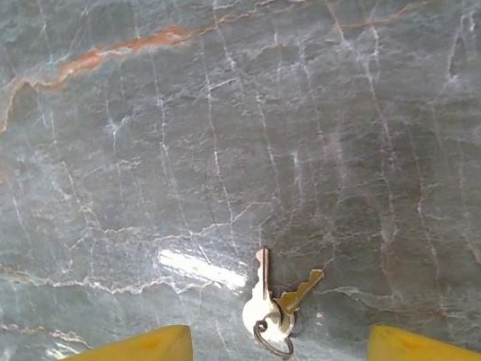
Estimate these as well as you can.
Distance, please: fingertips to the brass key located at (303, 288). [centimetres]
2.4 centimetres.

